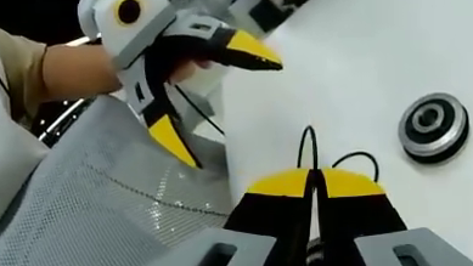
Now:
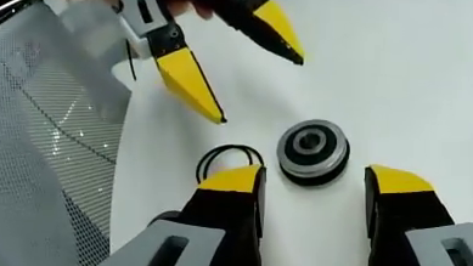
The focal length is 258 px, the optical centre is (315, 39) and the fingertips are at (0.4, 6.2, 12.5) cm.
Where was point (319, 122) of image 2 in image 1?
[433, 96]
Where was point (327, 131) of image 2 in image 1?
[444, 103]
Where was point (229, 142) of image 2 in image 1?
[345, 153]
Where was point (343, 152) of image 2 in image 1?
[463, 120]
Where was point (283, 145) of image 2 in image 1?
[404, 129]
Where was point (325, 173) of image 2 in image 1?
[450, 146]
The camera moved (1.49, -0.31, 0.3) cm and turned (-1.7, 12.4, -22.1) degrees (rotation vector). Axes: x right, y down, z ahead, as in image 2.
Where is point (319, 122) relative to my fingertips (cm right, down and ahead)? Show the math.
Same point in image 1: (433, 96)
Lens distortion: too large to triangulate
Depth by eye ≈ 15.4 cm
Right of the camera ≈ 0.2 cm
Down from the camera ≈ 5.1 cm
Offset = (right, down, depth) - fingertips = (0.2, 5.1, 15.4) - (0.4, 6.2, 12.5) = (-0.2, -1.1, 2.9) cm
Between the fingers? no
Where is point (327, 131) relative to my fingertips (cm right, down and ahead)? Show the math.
Same point in image 1: (444, 103)
Lens distortion: too large to triangulate
Depth by eye ≈ 14.5 cm
Right of the camera ≈ 0.7 cm
Down from the camera ≈ 5.4 cm
Offset = (right, down, depth) - fingertips = (0.7, 5.4, 14.5) - (0.4, 6.2, 12.5) = (0.3, -0.8, 2.0) cm
Between the fingers? no
